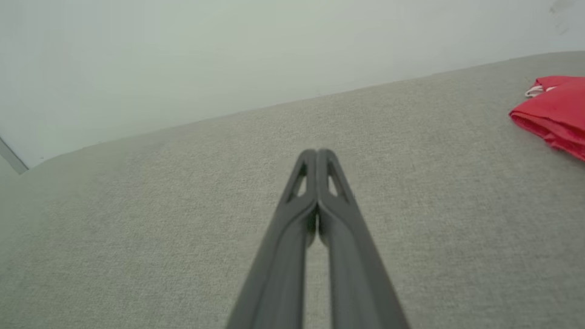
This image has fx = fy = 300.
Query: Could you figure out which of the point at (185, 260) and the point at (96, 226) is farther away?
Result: The point at (96, 226) lies farther out.
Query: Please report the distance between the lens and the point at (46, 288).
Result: 292 mm.
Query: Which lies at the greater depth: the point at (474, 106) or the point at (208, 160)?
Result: The point at (208, 160), it's more distant.
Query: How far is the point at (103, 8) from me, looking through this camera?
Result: It's about 629 mm away.
